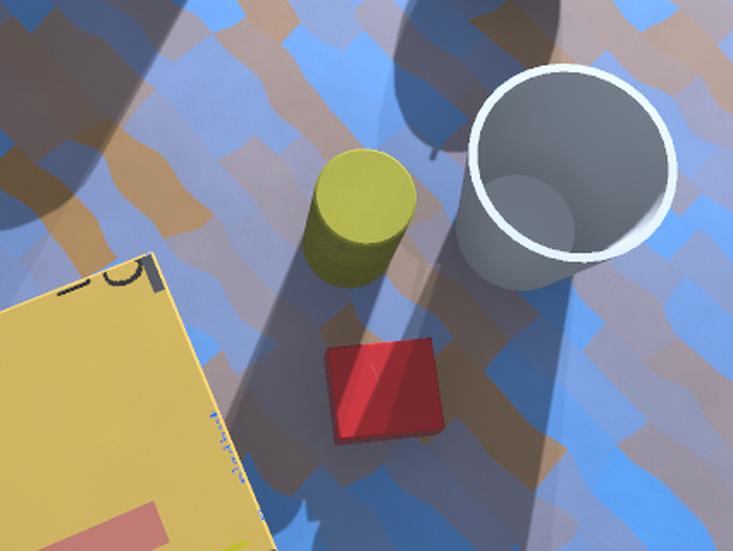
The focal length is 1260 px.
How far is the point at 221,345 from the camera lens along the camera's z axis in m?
0.487

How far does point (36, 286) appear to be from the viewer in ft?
1.590

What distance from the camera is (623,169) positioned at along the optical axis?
1.536 ft

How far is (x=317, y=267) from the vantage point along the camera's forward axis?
0.489 m

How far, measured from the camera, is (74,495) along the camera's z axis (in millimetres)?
309

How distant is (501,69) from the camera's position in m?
0.531

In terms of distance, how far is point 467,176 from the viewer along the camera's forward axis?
44.1 centimetres
